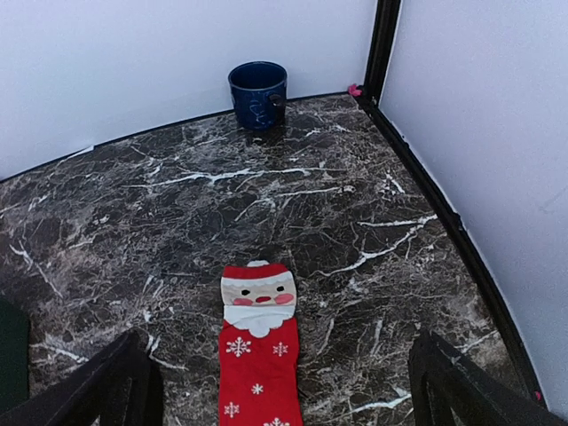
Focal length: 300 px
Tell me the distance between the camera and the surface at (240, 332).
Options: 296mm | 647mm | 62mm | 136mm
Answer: 296mm
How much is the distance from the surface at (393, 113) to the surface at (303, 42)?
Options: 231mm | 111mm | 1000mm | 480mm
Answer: 231mm
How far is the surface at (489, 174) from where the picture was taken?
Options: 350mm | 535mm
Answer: 350mm
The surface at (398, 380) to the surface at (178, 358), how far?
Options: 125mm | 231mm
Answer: 231mm
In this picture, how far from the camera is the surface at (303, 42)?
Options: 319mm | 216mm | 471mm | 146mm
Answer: 471mm
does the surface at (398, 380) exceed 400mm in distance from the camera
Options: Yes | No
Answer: No
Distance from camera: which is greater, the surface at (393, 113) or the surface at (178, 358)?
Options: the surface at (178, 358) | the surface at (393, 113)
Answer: the surface at (393, 113)
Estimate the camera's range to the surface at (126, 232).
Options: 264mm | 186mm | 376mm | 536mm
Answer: 376mm
